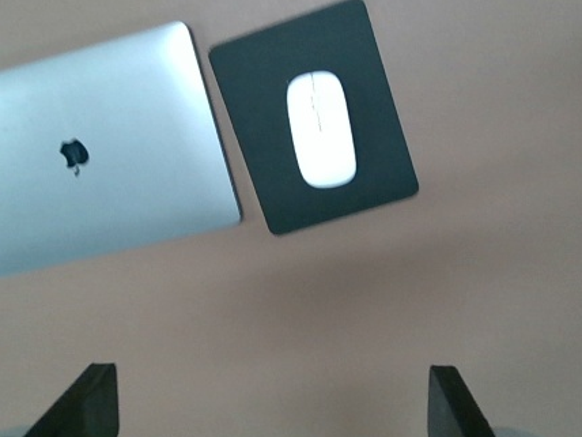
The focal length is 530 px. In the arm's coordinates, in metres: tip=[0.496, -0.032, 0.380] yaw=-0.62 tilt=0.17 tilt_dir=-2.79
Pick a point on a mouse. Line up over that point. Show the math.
Mouse: at (324, 130)
Where the gripper would land: (332, 157)
Gap right in the image ≈ -0.008 m
Gap up in the image ≈ 0.026 m
Image right, in the arm's axes = (cos(yaw), sin(yaw)) = (cos(-0.62), sin(-0.62)) = (0.814, -0.581)
Image up, in the arm's axes = (-sin(yaw), cos(yaw)) = (0.581, 0.814)
Move = gap right × image right + gap up × image up = -0.008 × (0.814, -0.581) + 0.026 × (0.581, 0.814) = (0.009, 0.026) m
New position = tip + move = (0.496, -0.032) + (0.009, 0.026) = (0.505, -0.006) m
Length of the move = √(0.009² + 0.026²) = 0.028 m
Lined up to begin with (within 0.02 m)? 0.028 ≥ 0.02, so no
